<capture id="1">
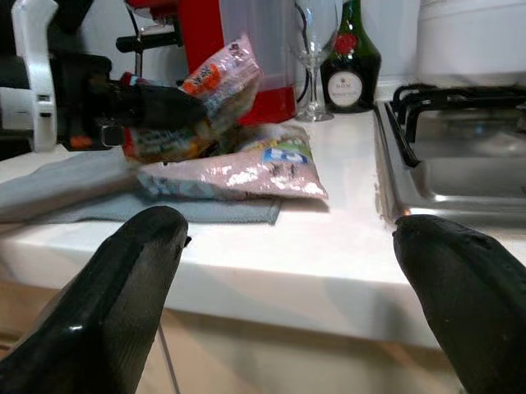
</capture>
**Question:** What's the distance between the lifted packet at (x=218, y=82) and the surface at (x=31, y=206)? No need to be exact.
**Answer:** It comes to 0.17 metres.

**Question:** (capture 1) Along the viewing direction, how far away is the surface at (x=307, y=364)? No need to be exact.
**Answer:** It's 0.19 metres away.

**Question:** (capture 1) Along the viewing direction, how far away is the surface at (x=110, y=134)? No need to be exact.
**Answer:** Roughly 0.19 metres from the viewpoint.

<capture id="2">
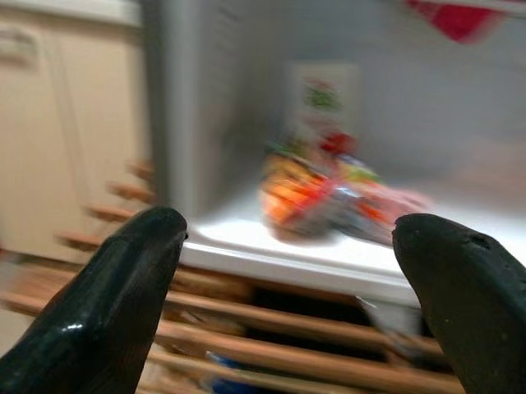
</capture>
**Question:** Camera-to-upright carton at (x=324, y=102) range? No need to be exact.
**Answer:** Its depth is about 0.35 metres.

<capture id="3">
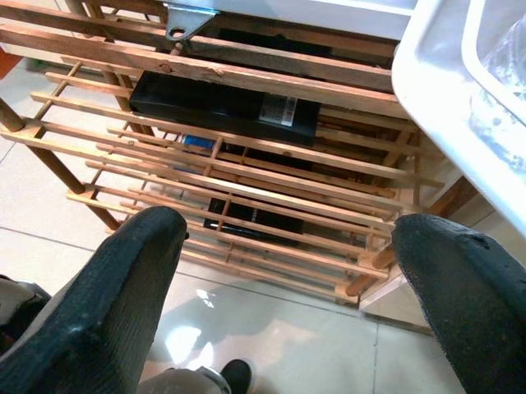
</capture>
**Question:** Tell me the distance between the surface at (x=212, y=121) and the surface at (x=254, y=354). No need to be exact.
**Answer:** approx 0.55 metres

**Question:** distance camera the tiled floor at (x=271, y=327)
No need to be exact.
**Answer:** Looks like 0.76 metres.

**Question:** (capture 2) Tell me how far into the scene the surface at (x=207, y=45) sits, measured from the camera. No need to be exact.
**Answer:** Close to 0.23 metres.

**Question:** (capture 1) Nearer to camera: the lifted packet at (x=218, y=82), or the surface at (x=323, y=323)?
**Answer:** The surface at (x=323, y=323), I think.

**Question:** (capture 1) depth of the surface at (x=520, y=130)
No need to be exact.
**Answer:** Close to 0.30 metres.

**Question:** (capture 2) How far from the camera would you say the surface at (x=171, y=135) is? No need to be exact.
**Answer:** Roughly 0.23 metres.

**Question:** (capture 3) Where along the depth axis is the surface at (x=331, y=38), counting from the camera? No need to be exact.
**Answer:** Somewhere near 0.27 metres.

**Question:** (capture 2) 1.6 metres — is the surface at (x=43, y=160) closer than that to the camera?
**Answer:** Yes.

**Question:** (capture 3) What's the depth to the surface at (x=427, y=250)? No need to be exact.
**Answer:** Its depth is about 0.09 metres.

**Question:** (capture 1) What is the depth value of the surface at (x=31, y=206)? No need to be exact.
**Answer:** Approximately 0.26 metres.

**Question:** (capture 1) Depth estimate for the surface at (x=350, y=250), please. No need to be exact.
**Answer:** That's 0.16 metres.

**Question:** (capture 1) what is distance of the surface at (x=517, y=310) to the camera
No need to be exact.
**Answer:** Somewhere near 0.06 metres.

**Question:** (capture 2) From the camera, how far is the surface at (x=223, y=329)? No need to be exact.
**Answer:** The camera is 0.26 metres from the surface at (x=223, y=329).

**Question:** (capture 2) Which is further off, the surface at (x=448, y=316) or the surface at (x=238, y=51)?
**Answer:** The surface at (x=238, y=51) lies farther out.

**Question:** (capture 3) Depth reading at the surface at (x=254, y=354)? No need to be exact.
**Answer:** 0.74 metres, roughly.

